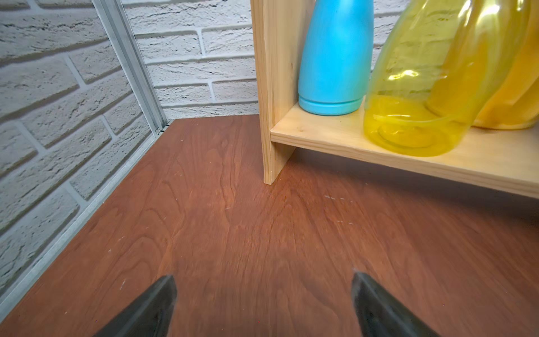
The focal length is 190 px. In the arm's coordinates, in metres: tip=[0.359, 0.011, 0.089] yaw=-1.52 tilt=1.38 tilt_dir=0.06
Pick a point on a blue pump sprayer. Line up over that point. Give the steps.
Blue pump sprayer: at (337, 49)
Spot straight below the gripper: (273, 333)
Offset right in the picture ≈ 0.080 m
Offset up in the picture ≈ 0.184 m
Picture right, in the arm's axes = (cos(yaw), sin(yaw)) = (cos(-1.52), sin(-1.52)) = (0.051, -0.999)
Picture up, in the arm's axes = (-sin(yaw), cos(yaw)) = (0.999, 0.051)
Move = offset right × picture right + offset up × picture up = 0.080 × (0.051, -0.999) + 0.184 × (0.999, 0.051) = (0.188, -0.071) m
Goal = tip + move = (0.359, 0.011) + (0.188, -0.071) = (0.547, -0.060) m
Length of the move = √(0.188² + (-0.071)²) = 0.201 m
Already lined up (within 0.02 m)? 0.201 ≥ 0.02, so no
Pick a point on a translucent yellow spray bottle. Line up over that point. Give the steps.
Translucent yellow spray bottle: at (444, 63)
Spot straight below the gripper: (273, 333)
Offset right in the picture ≈ 0.127 m
Offset up in the picture ≈ 0.101 m
Picture right, in the arm's axes = (cos(yaw), sin(yaw)) = (cos(-1.52), sin(-1.52)) = (0.051, -0.999)
Picture up, in the arm's axes = (-sin(yaw), cos(yaw)) = (0.999, 0.051)
Move = offset right × picture right + offset up × picture up = 0.127 × (0.051, -0.999) + 0.101 × (0.999, 0.051) = (0.107, -0.122) m
Goal = tip + move = (0.359, 0.011) + (0.107, -0.122) = (0.466, -0.111) m
Length of the move = √(0.107² + (-0.122)²) = 0.162 m
Already lined up (within 0.02 m)? 0.162 ≥ 0.02, so no
